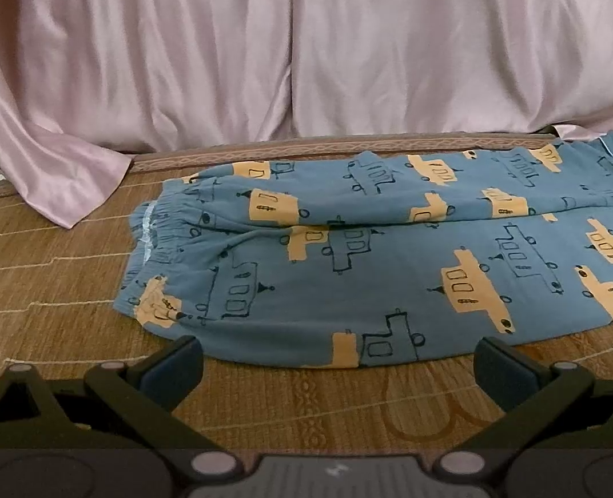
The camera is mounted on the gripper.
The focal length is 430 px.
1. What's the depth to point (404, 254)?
about 34.2 cm
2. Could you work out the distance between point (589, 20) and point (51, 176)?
about 71.7 cm
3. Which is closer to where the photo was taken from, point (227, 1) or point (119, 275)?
point (119, 275)
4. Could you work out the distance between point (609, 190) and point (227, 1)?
about 53.9 cm
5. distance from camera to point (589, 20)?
about 43.8 cm
